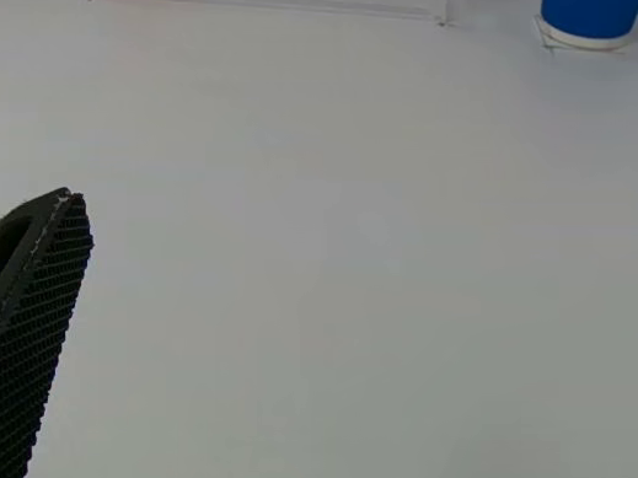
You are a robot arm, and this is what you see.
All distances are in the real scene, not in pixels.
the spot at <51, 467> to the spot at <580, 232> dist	9.3 inches
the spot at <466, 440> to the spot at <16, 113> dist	11.0 inches
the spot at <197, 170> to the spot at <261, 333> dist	4.3 inches
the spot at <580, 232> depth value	13.9 inches
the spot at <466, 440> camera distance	10.3 inches
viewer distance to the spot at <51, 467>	9.7 inches
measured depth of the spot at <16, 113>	16.0 inches
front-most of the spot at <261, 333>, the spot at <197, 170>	the spot at <261, 333>
